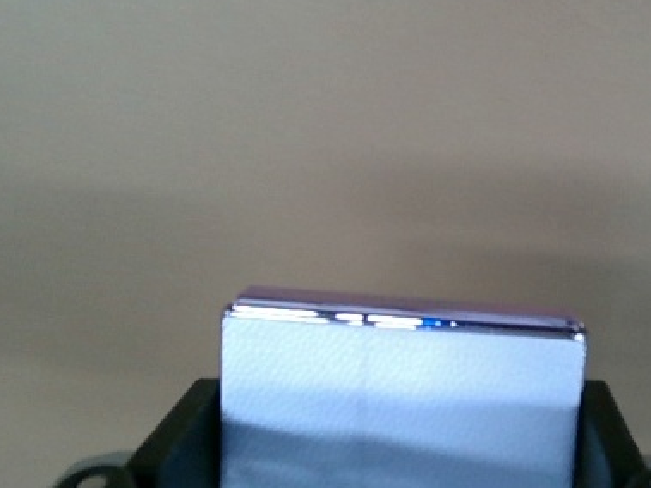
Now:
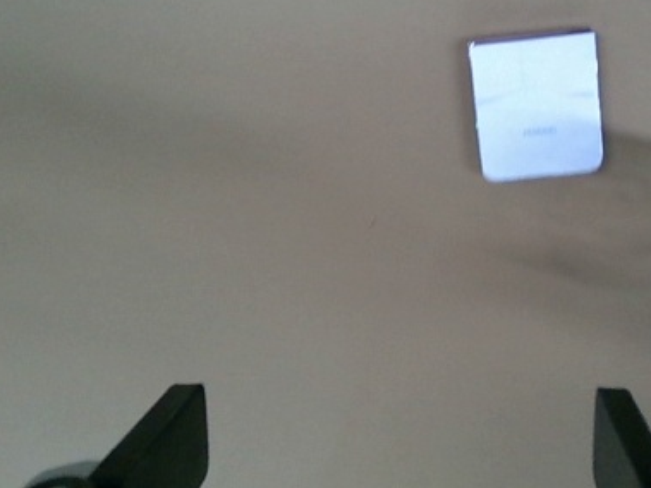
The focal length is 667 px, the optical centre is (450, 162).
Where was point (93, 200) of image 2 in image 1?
hidden
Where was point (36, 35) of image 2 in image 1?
[115, 248]
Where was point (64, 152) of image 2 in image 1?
[153, 391]
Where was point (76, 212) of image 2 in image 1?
hidden
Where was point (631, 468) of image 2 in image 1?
on the gripper
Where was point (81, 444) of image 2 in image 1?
out of view
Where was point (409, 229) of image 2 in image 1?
hidden
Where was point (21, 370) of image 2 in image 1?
out of view
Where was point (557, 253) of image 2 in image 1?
out of view
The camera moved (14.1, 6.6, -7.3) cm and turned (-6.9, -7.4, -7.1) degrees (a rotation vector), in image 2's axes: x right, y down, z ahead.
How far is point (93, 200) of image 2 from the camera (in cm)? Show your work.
In image 1: hidden, so can't triangulate
Depth ≈ 45.4 cm
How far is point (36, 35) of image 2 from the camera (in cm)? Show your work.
In image 1: (115, 248)
Lens distortion: small
Corrected for the turn = (115, 248) rotated by (6.9, 7.4, 7.1) degrees = (215, 130)
Parallax in x = 215 − 36 = 179 px
Pixels from centre = 215 − 450 = -235 px
Depth = (focal length × move right − pixels from centre × move ahead) ÷ parallax = (667 × 14.1 − (-235) × (-7.3)) ÷ 179 = (9404.7 − 1715.5) ÷ 179 = 7689.2 ÷ 179 = 43.0 cm
